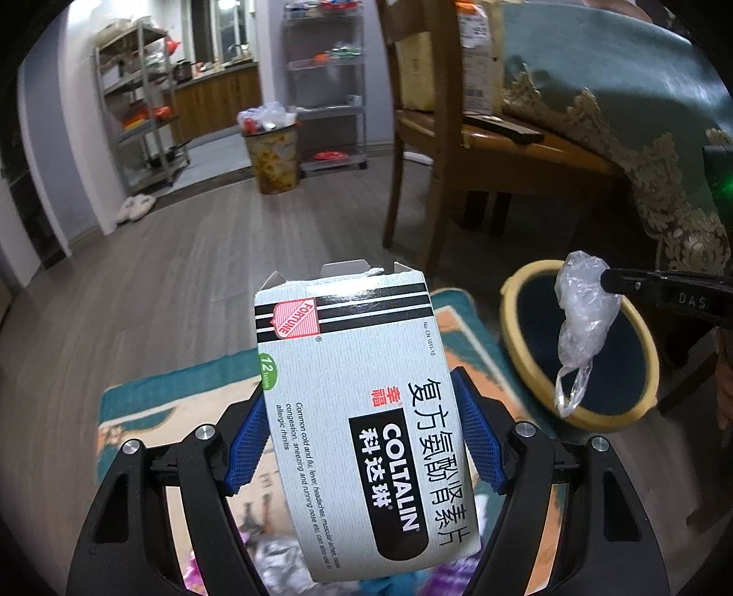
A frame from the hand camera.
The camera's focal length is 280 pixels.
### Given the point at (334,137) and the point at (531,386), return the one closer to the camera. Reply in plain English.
The point at (531,386), it seems.

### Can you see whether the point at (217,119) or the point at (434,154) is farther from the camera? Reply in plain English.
The farther one is the point at (217,119).

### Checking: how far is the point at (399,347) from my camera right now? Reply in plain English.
Somewhere near 0.103 m.

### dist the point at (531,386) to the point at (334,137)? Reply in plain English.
1.410 m or so.

